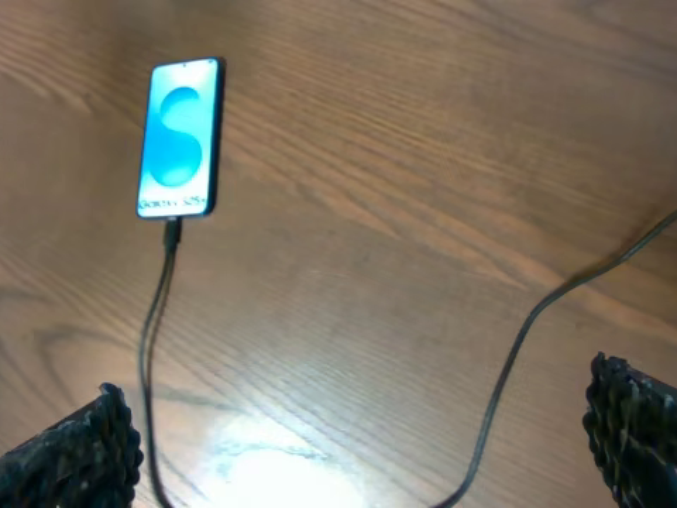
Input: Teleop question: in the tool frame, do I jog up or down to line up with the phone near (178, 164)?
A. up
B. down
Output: B. down
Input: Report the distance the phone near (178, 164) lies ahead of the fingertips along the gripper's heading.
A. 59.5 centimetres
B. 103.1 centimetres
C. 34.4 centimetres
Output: C. 34.4 centimetres
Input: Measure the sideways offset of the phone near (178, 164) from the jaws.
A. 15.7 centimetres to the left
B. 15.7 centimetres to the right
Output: A. 15.7 centimetres to the left
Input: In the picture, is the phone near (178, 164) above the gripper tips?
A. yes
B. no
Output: A. yes
